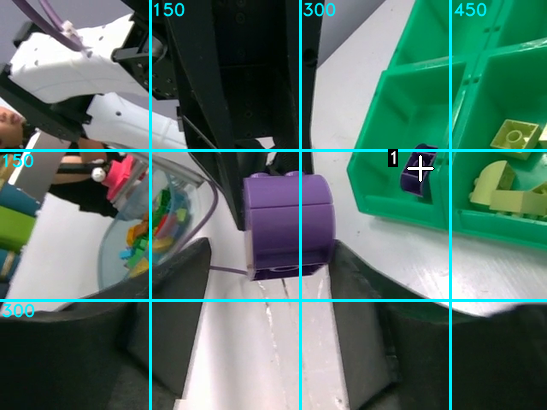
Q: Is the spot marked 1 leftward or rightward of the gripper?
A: right
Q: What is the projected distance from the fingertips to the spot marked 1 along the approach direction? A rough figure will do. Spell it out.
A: twenty centimetres
